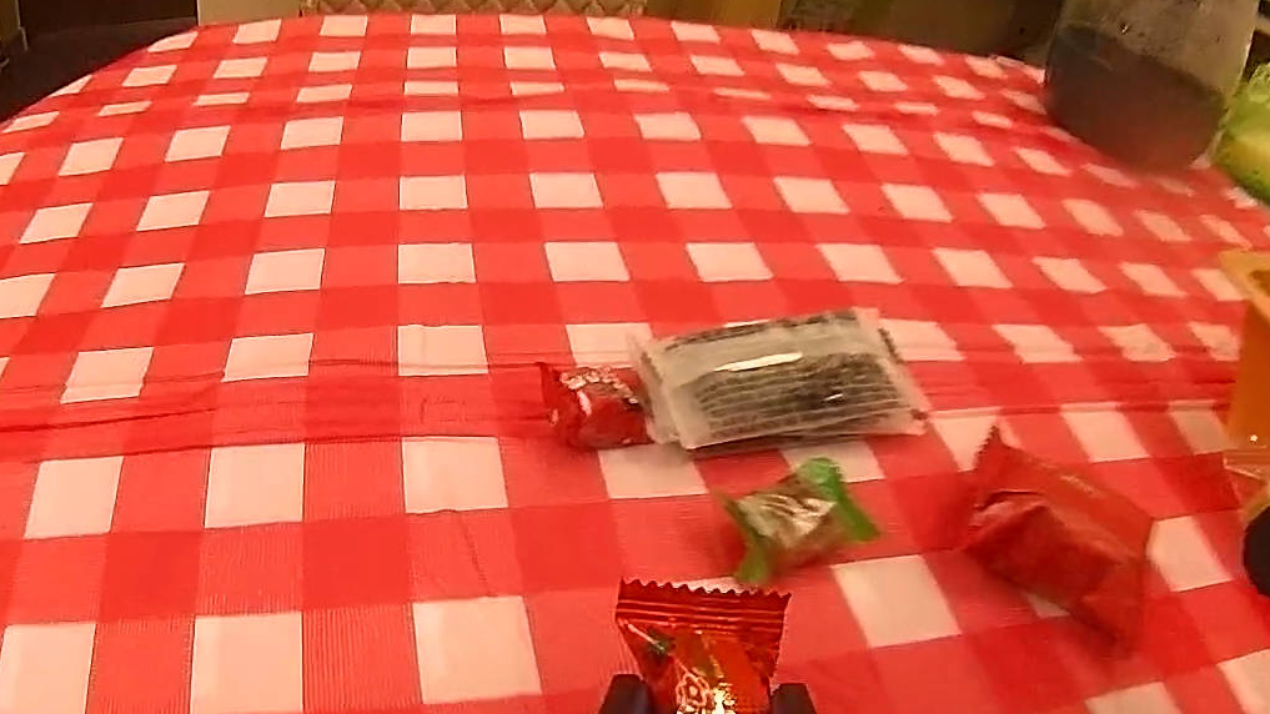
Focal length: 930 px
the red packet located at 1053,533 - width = 35 millimetres
